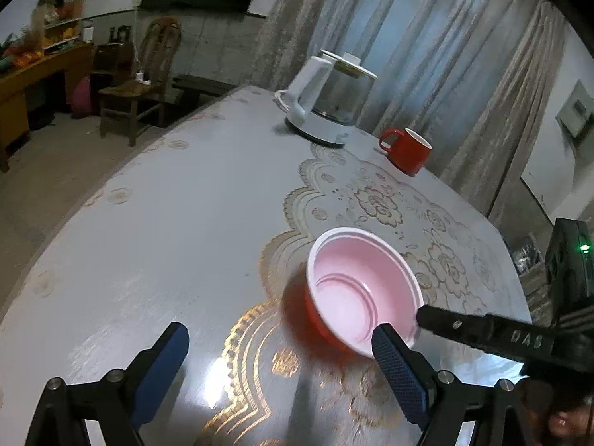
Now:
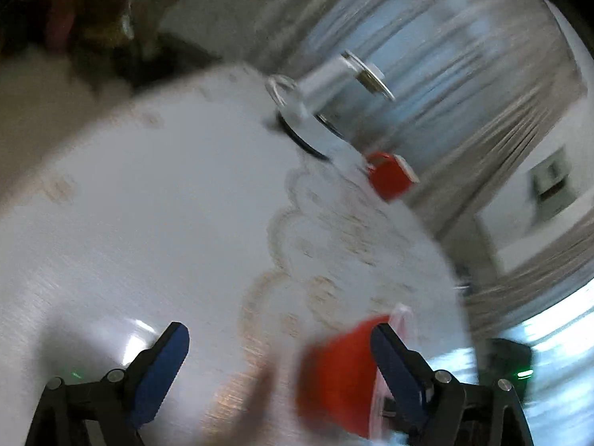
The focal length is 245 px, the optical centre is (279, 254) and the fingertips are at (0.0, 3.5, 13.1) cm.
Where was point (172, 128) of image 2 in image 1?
[198, 149]
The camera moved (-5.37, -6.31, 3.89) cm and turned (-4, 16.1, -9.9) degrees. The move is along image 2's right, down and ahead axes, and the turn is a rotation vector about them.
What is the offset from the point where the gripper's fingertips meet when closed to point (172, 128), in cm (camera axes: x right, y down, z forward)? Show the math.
Same point in image 1: (198, 149)
Lens distortion: too large to triangulate
Depth by eye ≈ 22.3 cm
Right of the camera ≈ -11.7 cm
Down from the camera ≈ -13.6 cm
Offset = (right, down, depth) - fingertips = (-11.7, -13.6, 22.3) - (0.0, 3.5, 13.1) = (-11.7, -17.1, 9.2) cm
Is that point where the fingertips would close? no
